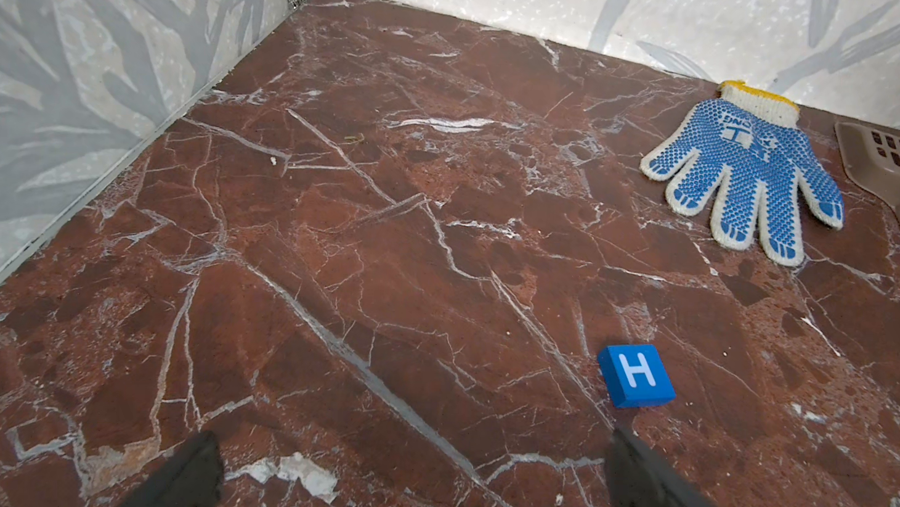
Scrolling through this picture from its lower end, which of the blue cube near [631, 368] or the blue dotted glove do you come across first?
The blue cube

Reading the photo row by row from the bottom, which of the blue dotted glove or the blue cube near [631, 368] would you reach first?
The blue cube

If a flash went off at the camera, which object would its light reach last, the blue cube near [631, 368] or the blue dotted glove?
The blue dotted glove

